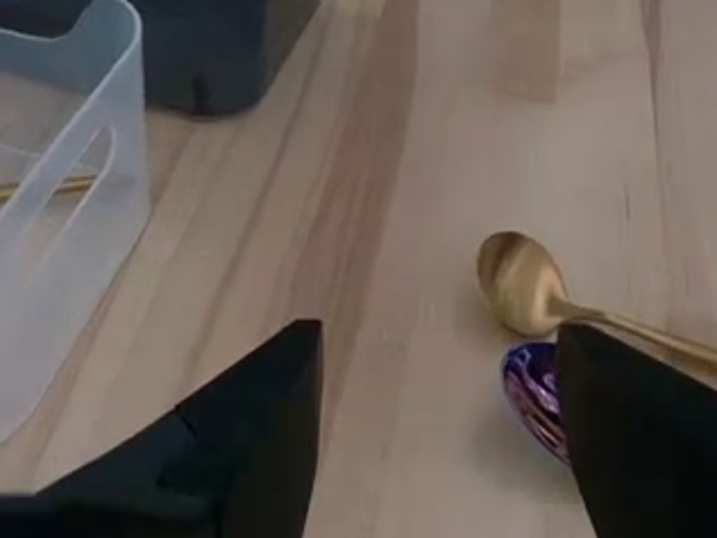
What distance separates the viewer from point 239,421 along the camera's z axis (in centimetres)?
7.4

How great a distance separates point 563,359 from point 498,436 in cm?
14.4

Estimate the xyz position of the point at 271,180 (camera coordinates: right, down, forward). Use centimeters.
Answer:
(-3.5, -3.6, 30.1)

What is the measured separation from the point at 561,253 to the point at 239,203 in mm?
129

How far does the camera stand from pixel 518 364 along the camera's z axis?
0.731 ft

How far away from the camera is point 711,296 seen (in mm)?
279

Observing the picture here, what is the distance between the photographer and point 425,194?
301 mm

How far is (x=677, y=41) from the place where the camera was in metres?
0.376

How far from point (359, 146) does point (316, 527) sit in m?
0.161

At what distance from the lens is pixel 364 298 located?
0.882 feet

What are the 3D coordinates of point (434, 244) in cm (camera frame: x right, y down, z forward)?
(3.0, -1.0, 28.6)

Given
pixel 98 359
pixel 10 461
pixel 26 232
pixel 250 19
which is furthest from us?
pixel 250 19

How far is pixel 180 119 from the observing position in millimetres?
319

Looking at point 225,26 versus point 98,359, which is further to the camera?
point 225,26

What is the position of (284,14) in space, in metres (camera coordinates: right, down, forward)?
(-0.032, -0.110, 0.313)

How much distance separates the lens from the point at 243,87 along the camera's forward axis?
31.2 centimetres

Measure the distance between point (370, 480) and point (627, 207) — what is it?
160 mm

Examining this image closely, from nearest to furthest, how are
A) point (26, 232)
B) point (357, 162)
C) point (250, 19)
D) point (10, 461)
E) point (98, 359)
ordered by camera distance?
point (26, 232)
point (10, 461)
point (98, 359)
point (250, 19)
point (357, 162)

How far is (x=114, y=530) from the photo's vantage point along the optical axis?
0.137 ft

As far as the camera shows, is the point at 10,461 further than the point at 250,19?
No

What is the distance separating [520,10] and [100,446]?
29.7cm
